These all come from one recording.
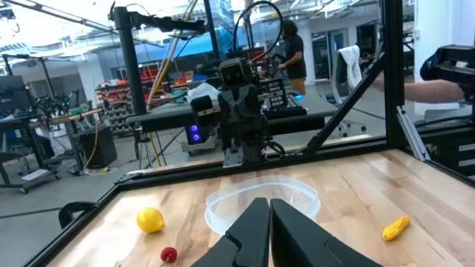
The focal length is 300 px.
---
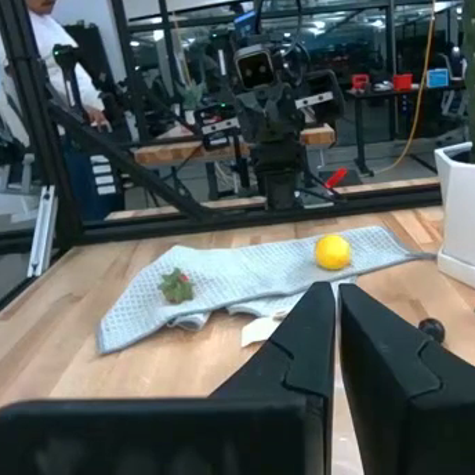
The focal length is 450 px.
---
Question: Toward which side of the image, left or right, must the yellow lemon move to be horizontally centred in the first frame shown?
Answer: Right.

